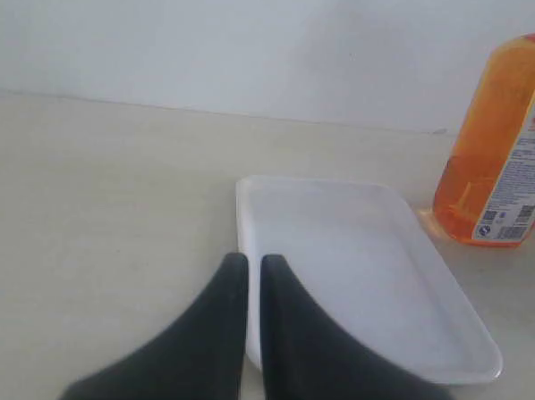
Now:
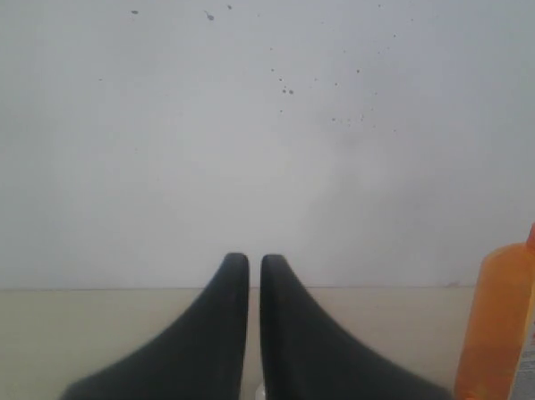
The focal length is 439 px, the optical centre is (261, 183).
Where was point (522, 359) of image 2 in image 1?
[515, 148]
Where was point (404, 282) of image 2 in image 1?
[392, 126]
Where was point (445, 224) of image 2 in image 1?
[445, 63]
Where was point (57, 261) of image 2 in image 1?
[27, 60]
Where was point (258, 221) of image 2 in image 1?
[249, 38]
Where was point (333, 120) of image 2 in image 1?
out of view
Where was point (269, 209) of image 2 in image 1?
[263, 24]
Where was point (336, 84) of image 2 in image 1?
out of view
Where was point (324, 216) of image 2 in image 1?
[320, 40]
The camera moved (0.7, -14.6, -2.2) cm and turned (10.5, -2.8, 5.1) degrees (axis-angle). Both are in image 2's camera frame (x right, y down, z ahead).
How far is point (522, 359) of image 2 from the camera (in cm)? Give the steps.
Match in image 1: (515, 148)
Lens distortion: small
With the camera's turn undone = (515, 148) rotated by (-10.5, 2.8, -5.1) degrees = (543, 205)
Parallax in y = 205 − 359 = -154 px
Pixels from centre = 205 − 183 = 22 px
Depth = (focal length × move down − pixels from centre × move ahead) ÷ parallax = (439 × (-14.6) − 22 × (-2.2)) ÷ (-154) = (-6409.4 − (-48.4)) ÷ (-154) = -6361 ÷ (-154) = 41.3 cm
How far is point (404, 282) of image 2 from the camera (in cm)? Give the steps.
Match in image 1: (392, 126)
Lens distortion: small
With the camera's turn undone = (392, 126) rotated by (-10.5, 2.8, -5.1) degrees = (412, 194)
Parallax in y = 194 − 282 = -88 px
Pixels from centre = 194 − 183 = 11 px
Depth = (focal length × move down − pixels from centre × move ahead) ÷ parallax = (439 × (-14.6) − 11 × (-2.2)) ÷ (-88) = (-6409.4 − (-24.2)) ÷ (-88) = -6385.2 ÷ (-88) = 72.6 cm
